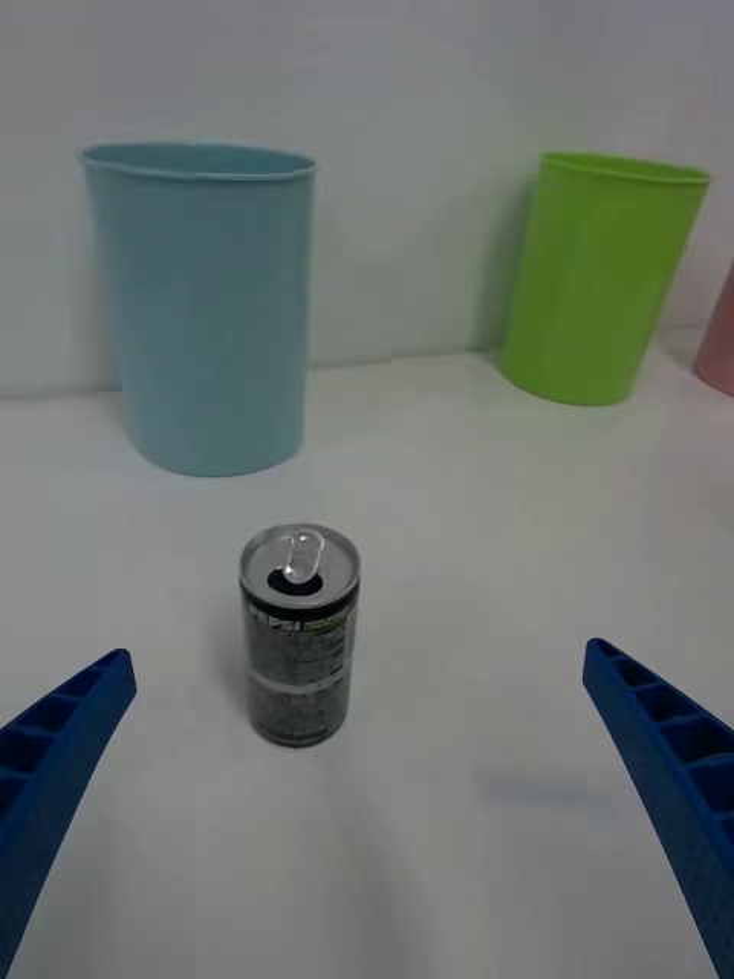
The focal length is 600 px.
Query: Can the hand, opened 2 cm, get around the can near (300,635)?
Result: no
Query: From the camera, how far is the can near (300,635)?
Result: 24.4 cm
